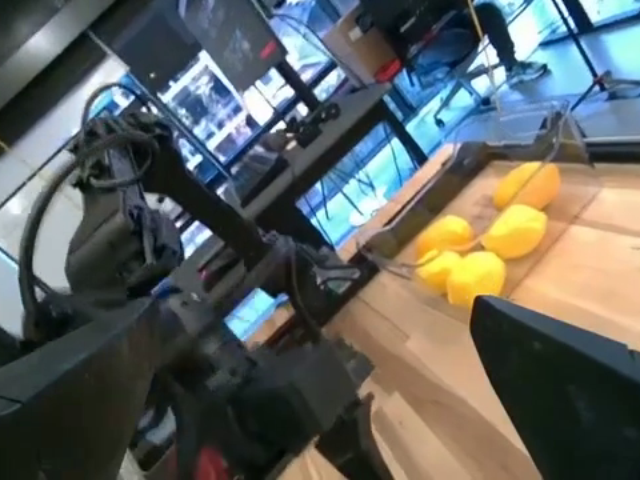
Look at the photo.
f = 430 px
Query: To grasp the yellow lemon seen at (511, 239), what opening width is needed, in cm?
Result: Around 4.9 cm.
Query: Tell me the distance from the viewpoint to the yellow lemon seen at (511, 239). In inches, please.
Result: Around 18.6 in.
